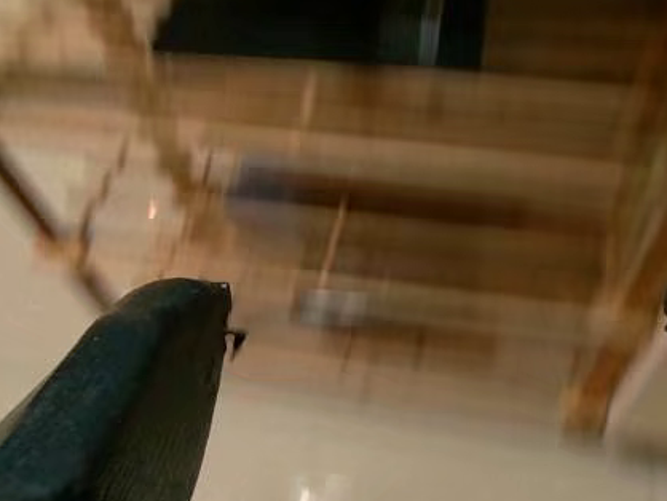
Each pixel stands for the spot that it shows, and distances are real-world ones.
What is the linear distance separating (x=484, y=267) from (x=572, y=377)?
0.165m

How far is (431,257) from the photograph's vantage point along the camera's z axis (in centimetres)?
79.3

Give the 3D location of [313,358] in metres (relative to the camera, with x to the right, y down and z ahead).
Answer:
(-0.024, 0.144, 0.870)

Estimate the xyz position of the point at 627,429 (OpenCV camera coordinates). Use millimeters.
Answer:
(321, 197, 673)

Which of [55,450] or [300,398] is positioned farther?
[300,398]

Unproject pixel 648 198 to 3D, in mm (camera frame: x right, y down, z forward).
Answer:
(220, -36, 428)

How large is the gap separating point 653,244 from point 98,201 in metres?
0.593

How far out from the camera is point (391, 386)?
84.5 centimetres

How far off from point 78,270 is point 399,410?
41.8cm

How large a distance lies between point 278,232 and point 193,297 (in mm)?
716

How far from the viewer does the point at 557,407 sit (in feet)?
2.591

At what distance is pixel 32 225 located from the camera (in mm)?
694

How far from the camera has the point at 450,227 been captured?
802mm

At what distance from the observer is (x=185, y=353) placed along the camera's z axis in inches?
3.23

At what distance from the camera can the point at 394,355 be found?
33.57 inches

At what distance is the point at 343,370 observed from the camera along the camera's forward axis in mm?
862

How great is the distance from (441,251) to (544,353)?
20.4cm

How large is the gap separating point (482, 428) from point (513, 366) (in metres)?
0.089

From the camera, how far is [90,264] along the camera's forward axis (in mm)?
736
